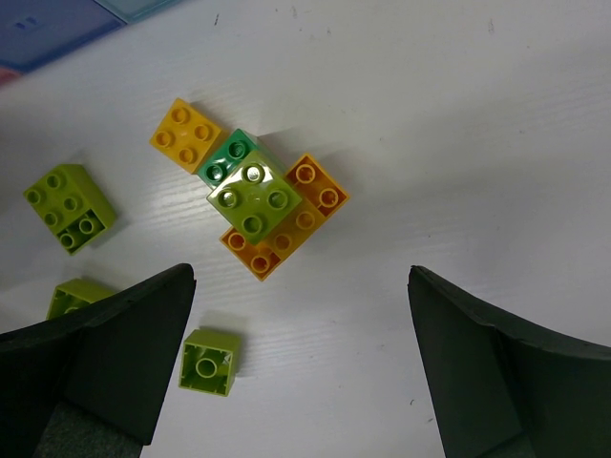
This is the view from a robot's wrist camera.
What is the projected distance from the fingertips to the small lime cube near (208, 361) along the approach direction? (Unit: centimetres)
Roughly 0.6cm ahead of the tips.
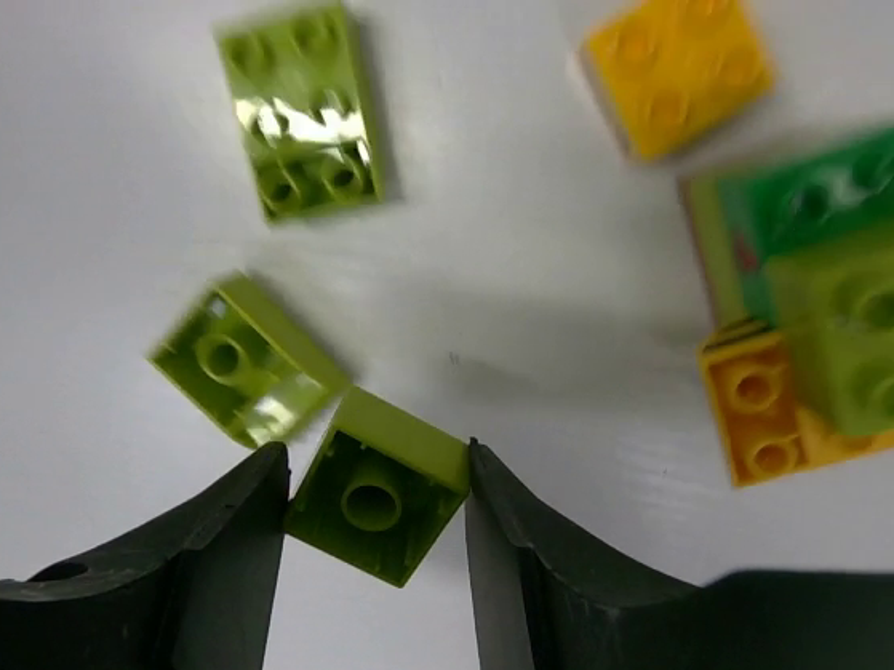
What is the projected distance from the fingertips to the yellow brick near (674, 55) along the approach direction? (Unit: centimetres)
Roughly 6.1cm ahead of the tips.
